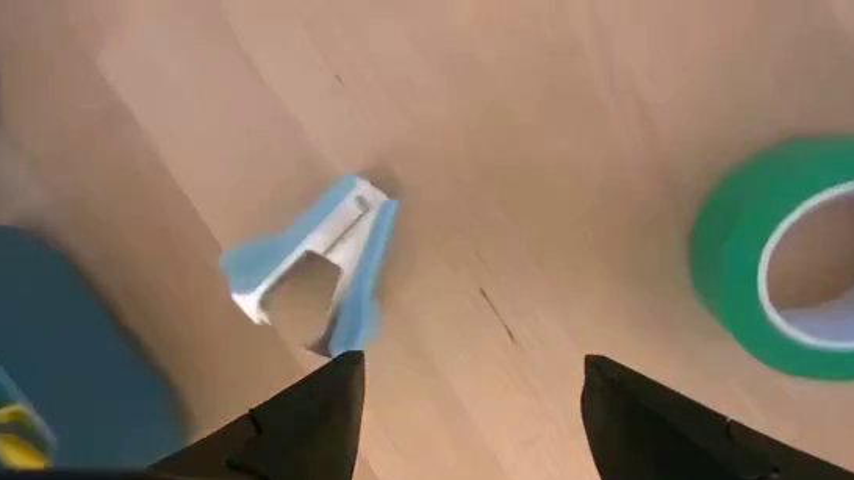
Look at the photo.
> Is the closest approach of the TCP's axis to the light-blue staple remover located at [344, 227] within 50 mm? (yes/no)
yes
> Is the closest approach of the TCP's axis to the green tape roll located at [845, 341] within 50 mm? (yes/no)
no
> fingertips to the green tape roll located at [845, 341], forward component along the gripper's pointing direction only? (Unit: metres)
0.016 m
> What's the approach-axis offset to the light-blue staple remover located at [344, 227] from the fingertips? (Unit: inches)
1.8 in
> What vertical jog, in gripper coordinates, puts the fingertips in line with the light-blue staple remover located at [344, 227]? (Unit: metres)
up: 0.022 m
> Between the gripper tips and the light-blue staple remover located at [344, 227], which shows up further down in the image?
the gripper tips
